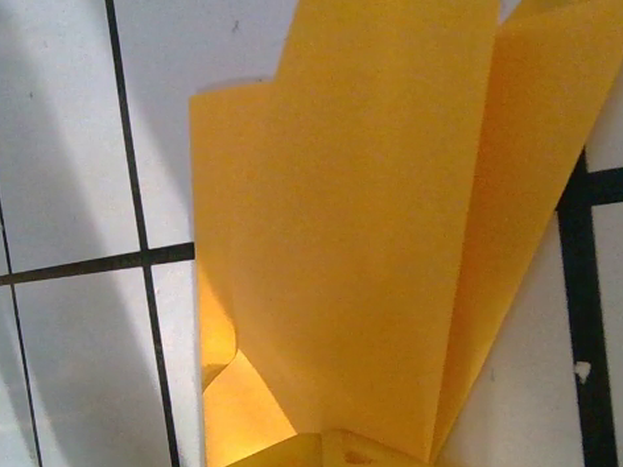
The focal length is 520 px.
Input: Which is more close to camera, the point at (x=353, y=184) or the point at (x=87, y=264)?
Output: the point at (x=353, y=184)
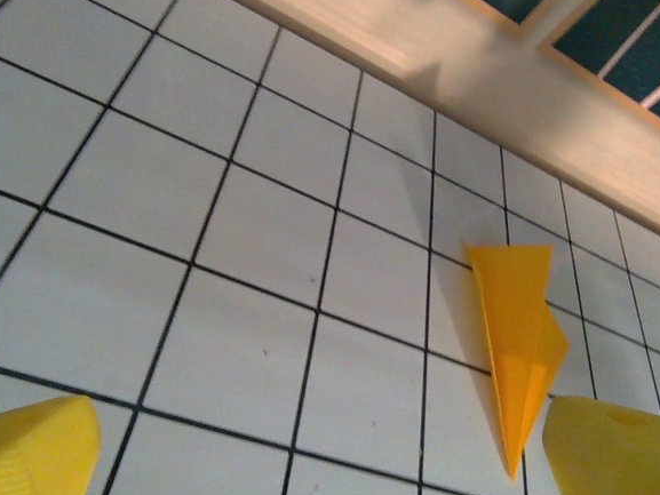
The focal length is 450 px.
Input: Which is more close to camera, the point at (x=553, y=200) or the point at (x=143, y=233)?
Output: the point at (x=143, y=233)
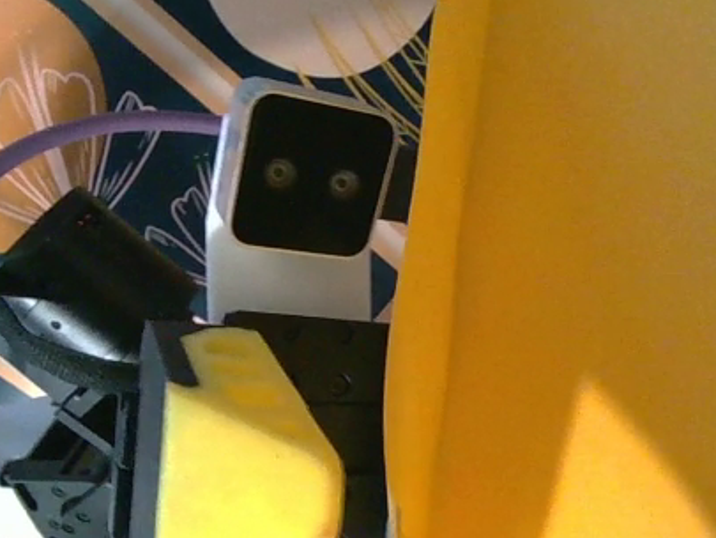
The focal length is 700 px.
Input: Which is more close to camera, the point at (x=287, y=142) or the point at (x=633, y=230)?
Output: the point at (x=633, y=230)
